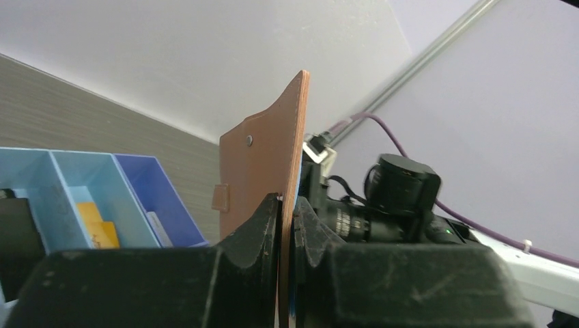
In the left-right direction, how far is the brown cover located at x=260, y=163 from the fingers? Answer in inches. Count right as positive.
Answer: -0.5
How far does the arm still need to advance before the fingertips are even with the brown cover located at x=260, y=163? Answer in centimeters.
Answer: 2.3
